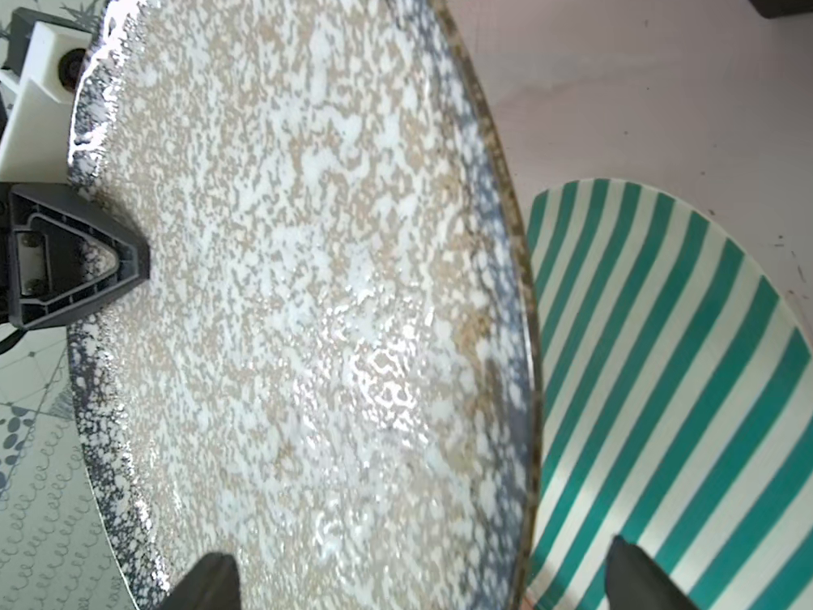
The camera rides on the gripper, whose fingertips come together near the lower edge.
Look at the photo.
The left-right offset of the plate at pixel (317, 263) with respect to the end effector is 2.9 cm left.
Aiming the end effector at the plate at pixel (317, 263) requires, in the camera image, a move up.
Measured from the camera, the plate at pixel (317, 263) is 15.6 cm away.
